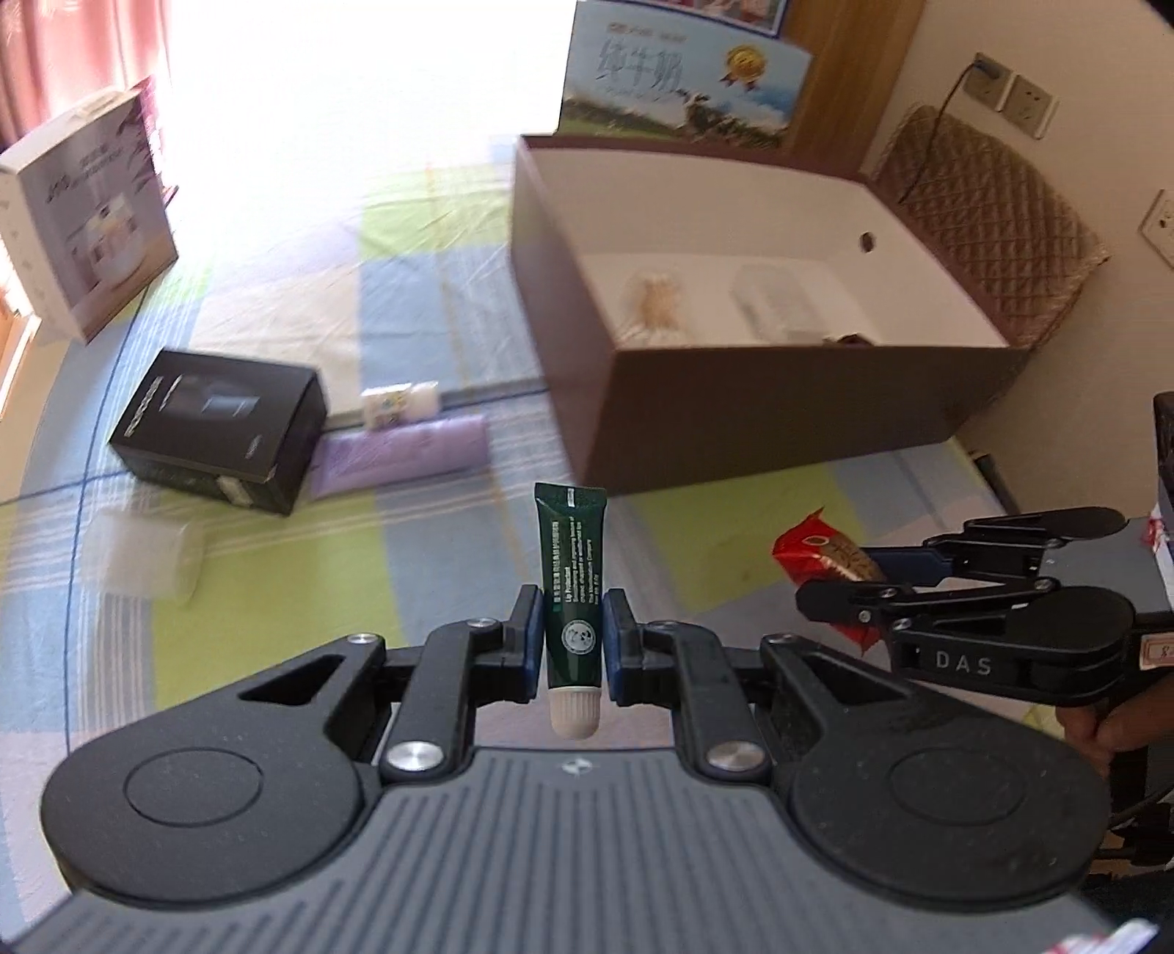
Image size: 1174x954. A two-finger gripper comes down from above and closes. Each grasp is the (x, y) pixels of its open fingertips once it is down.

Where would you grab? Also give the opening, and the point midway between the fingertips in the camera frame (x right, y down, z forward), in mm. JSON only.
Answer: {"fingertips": [[448, 380], [462, 489]], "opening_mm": 83, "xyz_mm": [-74, -22, 321]}

